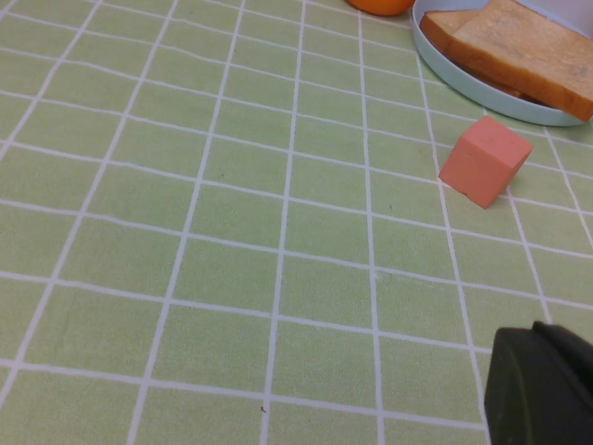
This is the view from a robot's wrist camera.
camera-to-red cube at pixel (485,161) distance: 313 millimeters
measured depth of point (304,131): 339 millimeters
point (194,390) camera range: 206 millimeters
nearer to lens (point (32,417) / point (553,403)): point (553,403)
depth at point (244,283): 247 millimeters
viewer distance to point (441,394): 229 millimeters
